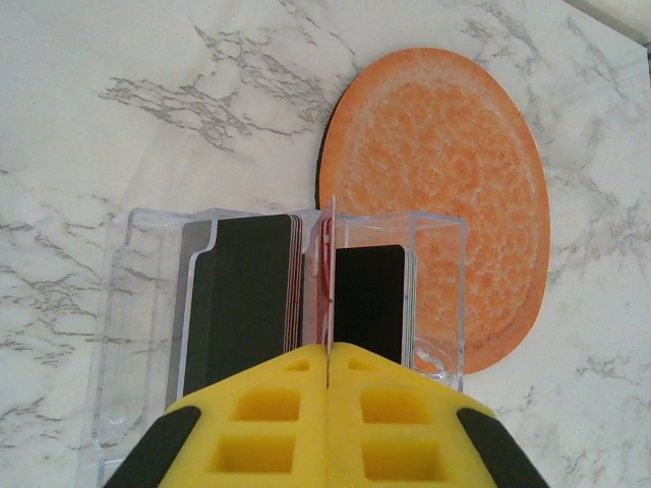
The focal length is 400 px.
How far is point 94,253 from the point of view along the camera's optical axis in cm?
16.3

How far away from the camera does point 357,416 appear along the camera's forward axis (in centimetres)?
6.2

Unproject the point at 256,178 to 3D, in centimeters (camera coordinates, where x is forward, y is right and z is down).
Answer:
(20.2, -3.4, -3.2)

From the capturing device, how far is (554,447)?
31.1 cm

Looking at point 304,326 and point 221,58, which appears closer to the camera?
point 304,326

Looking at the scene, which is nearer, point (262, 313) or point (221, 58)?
point (262, 313)

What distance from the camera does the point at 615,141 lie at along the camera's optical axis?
1.330ft

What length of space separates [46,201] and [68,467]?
104 mm

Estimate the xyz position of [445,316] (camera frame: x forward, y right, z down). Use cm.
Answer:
(25.2, 7.6, 4.7)

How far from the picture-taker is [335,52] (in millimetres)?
233

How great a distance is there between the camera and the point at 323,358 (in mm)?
83

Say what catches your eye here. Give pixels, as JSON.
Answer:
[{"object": "red cards", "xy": [326, 244]}]

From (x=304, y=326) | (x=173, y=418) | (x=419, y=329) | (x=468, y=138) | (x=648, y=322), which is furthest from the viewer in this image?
(x=648, y=322)

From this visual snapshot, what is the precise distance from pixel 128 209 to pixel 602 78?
46.0 centimetres

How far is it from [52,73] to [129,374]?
0.418 feet

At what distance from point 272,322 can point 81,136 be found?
0.113 meters

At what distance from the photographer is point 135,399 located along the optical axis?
0.166 meters

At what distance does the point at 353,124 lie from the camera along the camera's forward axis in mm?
228
